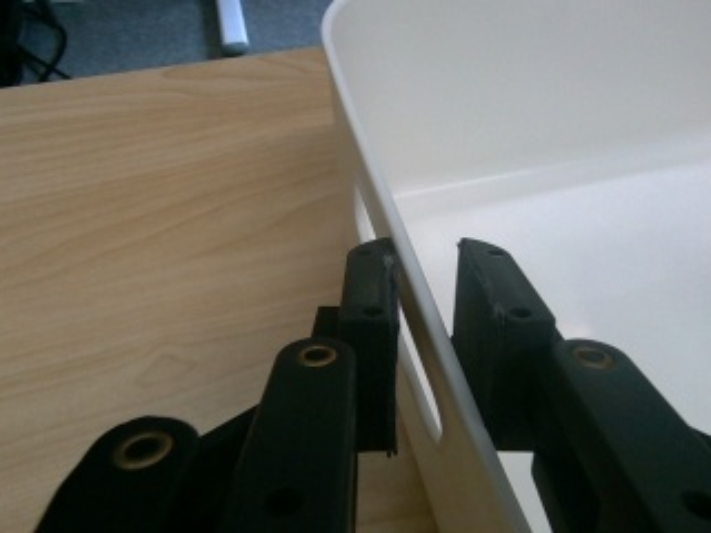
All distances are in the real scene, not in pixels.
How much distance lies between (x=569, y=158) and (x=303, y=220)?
133mm

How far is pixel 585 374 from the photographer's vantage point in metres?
0.066

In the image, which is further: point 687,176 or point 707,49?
point 687,176

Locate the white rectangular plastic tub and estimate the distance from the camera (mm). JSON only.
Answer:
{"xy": [598, 198], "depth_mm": 224}

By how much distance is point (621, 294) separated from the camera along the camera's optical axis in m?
0.196

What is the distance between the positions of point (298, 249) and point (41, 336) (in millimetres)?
103

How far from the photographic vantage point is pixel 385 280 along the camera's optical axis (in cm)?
8.9

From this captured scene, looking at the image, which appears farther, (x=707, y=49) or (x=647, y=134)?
(x=647, y=134)

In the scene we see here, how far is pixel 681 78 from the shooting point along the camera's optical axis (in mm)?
213

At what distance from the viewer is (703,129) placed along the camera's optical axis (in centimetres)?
23.8

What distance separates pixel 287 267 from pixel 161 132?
0.368 ft

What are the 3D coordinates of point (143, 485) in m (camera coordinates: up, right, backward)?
(-0.025, -0.024, -0.056)

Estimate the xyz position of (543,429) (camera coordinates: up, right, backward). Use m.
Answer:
(-0.025, 0.029, -0.072)

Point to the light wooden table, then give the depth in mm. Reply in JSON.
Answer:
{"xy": [107, 209], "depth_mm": 224}

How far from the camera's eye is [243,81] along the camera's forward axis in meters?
0.279

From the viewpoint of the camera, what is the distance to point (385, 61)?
176 millimetres

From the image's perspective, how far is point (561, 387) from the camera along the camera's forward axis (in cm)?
6.6

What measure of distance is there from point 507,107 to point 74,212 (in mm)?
198

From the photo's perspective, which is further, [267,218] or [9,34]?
[9,34]
